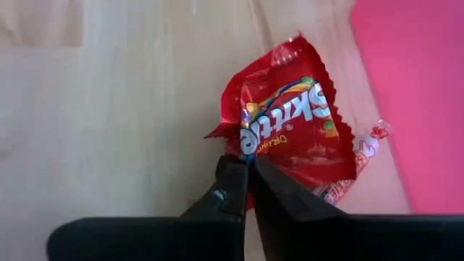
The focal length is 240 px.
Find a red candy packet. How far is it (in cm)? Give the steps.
Pixel: (280, 124)
Edge pixels: (227, 145), (334, 104)
Span in pixels = √((334 − 227)² + (145 − 104)²) = 115 px
Physical span ≈ 5.1 cm
Depth = focal length × physical span ÷ span in pixels = 240 × 5.1 ÷ 115 = 10.6 cm
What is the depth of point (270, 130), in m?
0.102
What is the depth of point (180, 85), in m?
0.123
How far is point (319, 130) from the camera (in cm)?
10.4
